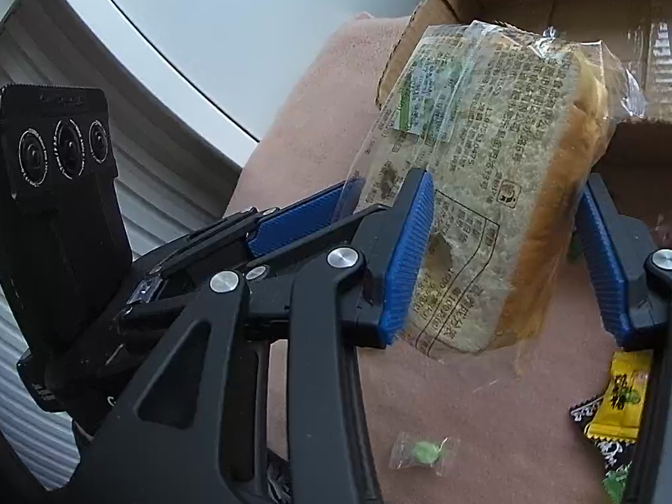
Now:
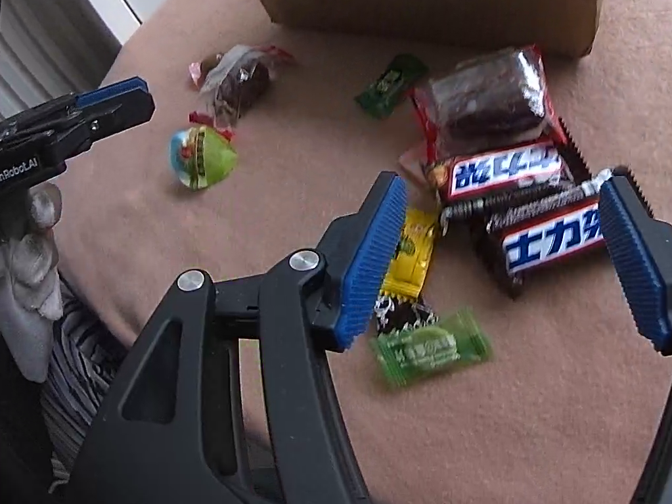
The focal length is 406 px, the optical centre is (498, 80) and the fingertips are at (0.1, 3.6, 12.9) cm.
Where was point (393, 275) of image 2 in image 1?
[620, 422]
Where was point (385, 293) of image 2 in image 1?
[613, 439]
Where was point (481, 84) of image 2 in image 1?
out of view
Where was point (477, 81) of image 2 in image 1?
out of view
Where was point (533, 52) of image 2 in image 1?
out of view
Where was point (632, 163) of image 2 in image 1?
out of view
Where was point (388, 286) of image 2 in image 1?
[616, 432]
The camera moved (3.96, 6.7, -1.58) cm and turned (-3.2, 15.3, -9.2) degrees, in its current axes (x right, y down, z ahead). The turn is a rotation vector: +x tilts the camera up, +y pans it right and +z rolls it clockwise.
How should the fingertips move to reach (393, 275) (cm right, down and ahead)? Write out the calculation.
Match in image 1: (620, 422)
Lens distortion: too large to triangulate
Depth ≈ 15.9 cm
Right of the camera ≈ -4.6 cm
Down from the camera ≈ 8.6 cm
Offset = (right, down, depth) - fingertips = (-4.6, 8.6, 15.9) - (0.1, 3.6, 12.9) = (-4.7, 5.0, 3.0) cm
Between the fingers? no
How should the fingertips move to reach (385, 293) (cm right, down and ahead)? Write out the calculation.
Match in image 1: (613, 439)
Lens distortion: too large to triangulate
Depth ≈ 15.5 cm
Right of the camera ≈ -4.9 cm
Down from the camera ≈ 9.3 cm
Offset = (right, down, depth) - fingertips = (-4.9, 9.3, 15.5) - (0.1, 3.6, 12.9) = (-5.0, 5.7, 2.6) cm
Between the fingers? no
